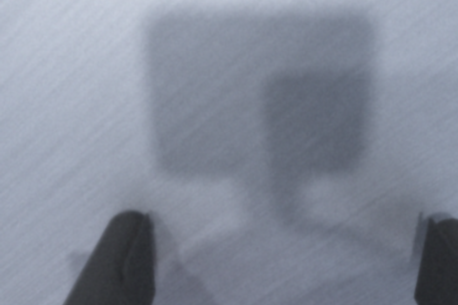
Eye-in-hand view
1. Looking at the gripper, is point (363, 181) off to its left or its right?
right
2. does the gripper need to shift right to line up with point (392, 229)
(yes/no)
yes
